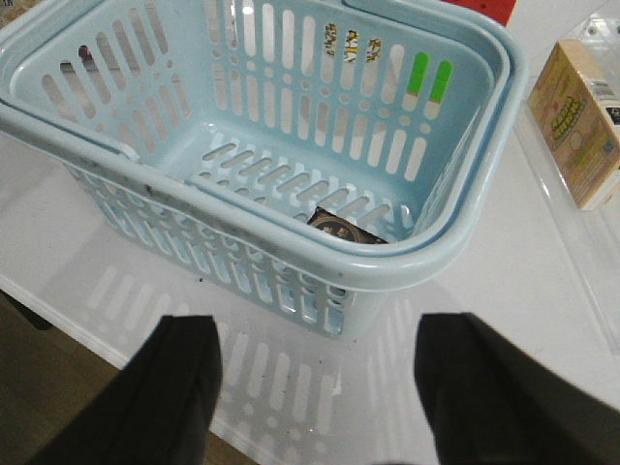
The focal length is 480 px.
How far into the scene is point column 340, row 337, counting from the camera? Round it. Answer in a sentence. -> That's 38 cm.
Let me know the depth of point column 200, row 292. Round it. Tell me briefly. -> Looks like 41 cm.
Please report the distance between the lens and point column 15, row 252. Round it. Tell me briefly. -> Maybe 43 cm.
